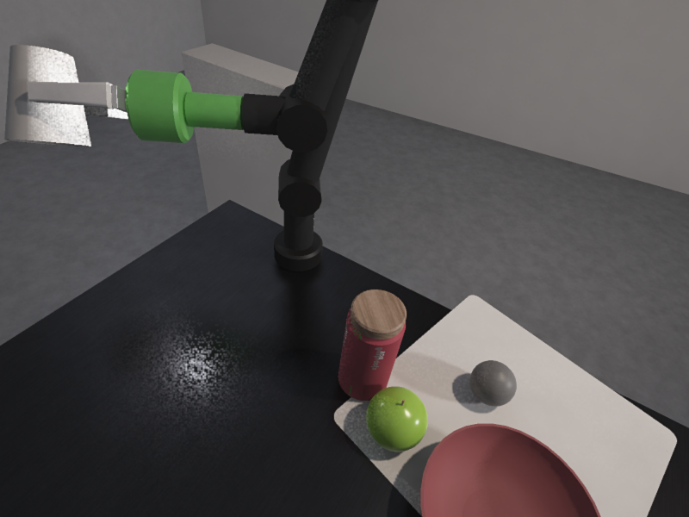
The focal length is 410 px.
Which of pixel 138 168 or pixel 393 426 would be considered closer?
pixel 393 426

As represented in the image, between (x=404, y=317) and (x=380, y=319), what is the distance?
0.027 m

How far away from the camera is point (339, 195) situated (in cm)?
224.4

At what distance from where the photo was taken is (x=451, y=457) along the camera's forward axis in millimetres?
457

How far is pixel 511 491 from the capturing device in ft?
1.487

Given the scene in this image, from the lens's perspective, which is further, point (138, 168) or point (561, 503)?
point (138, 168)

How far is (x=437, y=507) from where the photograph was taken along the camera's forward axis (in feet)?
1.395

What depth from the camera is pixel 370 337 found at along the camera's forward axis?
0.428m

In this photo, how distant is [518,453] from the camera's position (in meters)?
0.465

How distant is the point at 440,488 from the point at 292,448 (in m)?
0.169

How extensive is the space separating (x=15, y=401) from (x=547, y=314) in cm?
178.0

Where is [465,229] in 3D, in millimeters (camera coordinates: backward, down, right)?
(-2124, -150, 630)

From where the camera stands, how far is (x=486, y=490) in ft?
1.483

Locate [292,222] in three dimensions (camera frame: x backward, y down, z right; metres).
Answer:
(-0.624, -0.055, -0.080)

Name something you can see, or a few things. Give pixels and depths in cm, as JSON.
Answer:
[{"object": "jar", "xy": [370, 343], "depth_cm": 43.2}, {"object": "cup", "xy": [42, 114], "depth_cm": 45.6}, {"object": "ball", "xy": [493, 383], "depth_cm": 49.8}]

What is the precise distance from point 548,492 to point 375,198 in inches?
74.82

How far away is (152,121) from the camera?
0.469 meters
